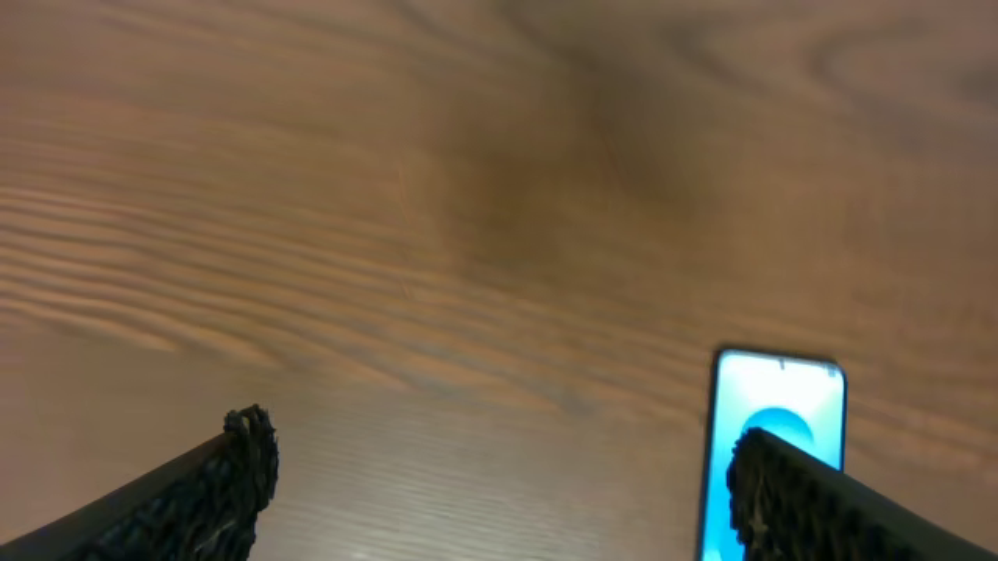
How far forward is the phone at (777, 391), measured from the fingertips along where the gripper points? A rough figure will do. 6 in
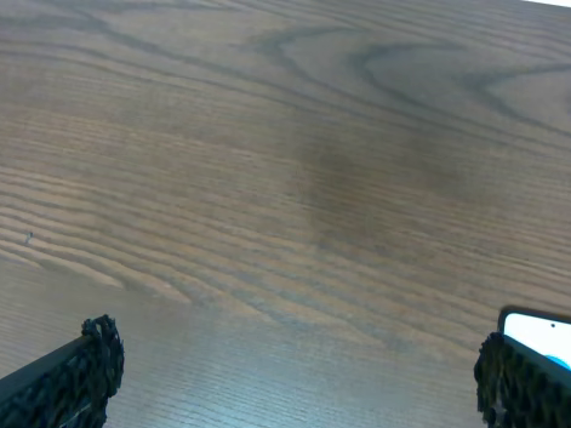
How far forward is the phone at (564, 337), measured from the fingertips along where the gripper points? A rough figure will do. 6 in
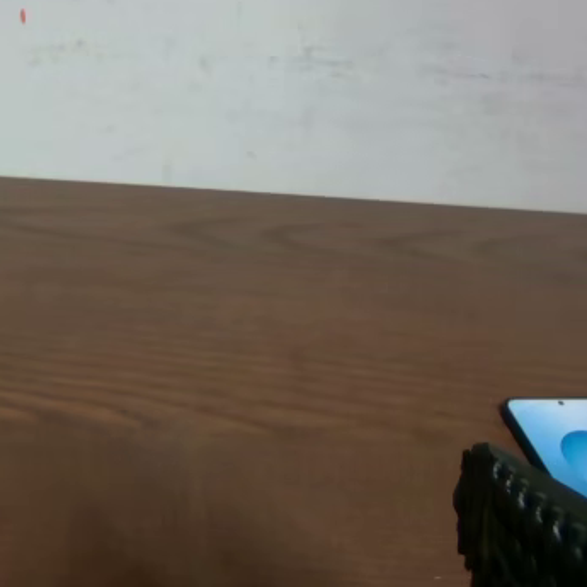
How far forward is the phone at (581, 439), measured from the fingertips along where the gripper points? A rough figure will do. 7 in
